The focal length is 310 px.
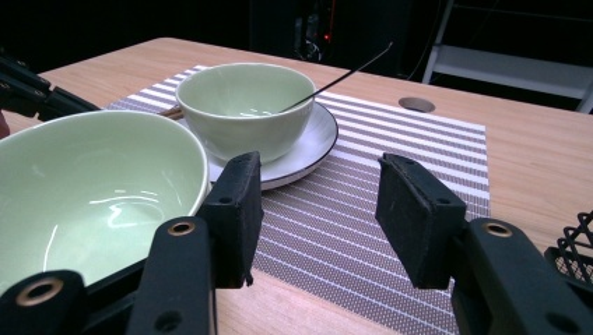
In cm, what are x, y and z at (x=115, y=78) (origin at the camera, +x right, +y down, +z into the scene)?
(-27.9, -13.8, 46.8)

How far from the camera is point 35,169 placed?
0.171 meters

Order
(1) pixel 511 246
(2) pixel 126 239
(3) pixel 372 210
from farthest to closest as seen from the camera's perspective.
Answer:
(3) pixel 372 210
(2) pixel 126 239
(1) pixel 511 246

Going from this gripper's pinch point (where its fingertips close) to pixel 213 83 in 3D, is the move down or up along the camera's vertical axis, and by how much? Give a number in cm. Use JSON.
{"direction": "up", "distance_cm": 9.1}

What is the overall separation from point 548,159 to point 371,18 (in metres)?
1.573

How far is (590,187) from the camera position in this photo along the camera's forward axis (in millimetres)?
285

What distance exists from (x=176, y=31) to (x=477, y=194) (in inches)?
58.71

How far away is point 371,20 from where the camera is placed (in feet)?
5.457

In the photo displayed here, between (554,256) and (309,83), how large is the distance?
0.220m

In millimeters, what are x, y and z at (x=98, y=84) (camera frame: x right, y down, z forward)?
(-291, -123, 447)

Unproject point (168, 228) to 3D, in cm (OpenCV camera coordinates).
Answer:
(-2.8, 1.4, 6.8)

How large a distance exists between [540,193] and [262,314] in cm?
27.1

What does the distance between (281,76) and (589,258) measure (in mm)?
272

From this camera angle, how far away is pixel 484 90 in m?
1.916

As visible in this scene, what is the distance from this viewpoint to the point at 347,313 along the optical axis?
184 mm

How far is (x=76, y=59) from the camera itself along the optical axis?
3.483 feet

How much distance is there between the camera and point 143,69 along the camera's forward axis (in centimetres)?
50.4

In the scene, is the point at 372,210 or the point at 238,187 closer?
the point at 238,187

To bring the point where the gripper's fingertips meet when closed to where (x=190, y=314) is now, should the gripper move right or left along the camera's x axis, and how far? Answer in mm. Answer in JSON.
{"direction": "left", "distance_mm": 25}

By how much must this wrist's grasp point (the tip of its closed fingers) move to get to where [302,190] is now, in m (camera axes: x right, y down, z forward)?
(-0.002, 0.014, 0.159)

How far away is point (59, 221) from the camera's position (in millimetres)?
179

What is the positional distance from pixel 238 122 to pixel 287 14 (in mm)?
1426

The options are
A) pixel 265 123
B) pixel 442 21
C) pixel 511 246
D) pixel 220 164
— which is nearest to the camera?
pixel 511 246

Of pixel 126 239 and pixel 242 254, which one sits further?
pixel 126 239

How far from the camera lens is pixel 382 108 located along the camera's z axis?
40.7 centimetres

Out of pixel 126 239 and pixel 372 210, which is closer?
pixel 126 239

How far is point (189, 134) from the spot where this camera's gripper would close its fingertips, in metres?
0.093
